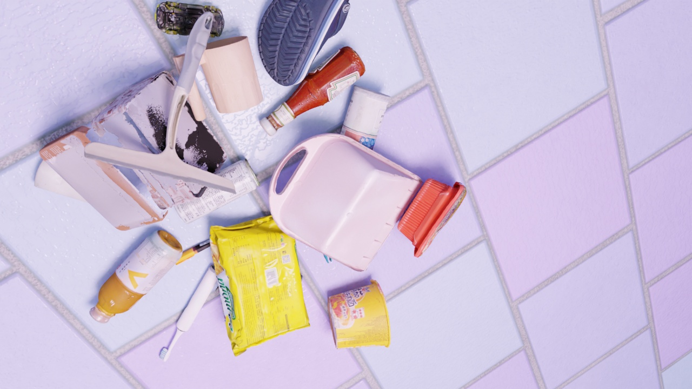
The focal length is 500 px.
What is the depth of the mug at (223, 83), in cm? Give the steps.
Edge pixels: (213, 41), (231, 113)
True size ≈ 11.8 cm
Size in pixels = √((231 − 213)² + (113 − 41)²) = 74 px
Distance from the camera = focal length × true size / size in pixels = 500 × 11.8 / 74 = 79.7 cm
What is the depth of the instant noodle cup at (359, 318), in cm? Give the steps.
Edge pixels: (371, 280), (371, 346)
True size ≈ 13.8 cm
Size in pixels = 346 − 280 = 66 px
Distance from the camera = focal length × true size / size in pixels = 500 × 13.8 / 66 = 104.5 cm
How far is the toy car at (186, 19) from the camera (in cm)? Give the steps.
Edge pixels: (155, 16), (224, 23)
True size ≈ 10.8 cm
Size in pixels = √((224 − 155)² + (23 − 16)²) = 69 px
Distance from the camera = focal length × true size / size in pixels = 500 × 10.8 / 69 = 78.3 cm
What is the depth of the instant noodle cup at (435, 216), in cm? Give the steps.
Edge pixels: (464, 186), (414, 256)
True size ≈ 17.3 cm
Size in pixels = √((464 − 414)² + (256 − 186)²) = 86 px
Distance from the camera = focal length × true size / size in pixels = 500 × 17.3 / 86 = 100.6 cm
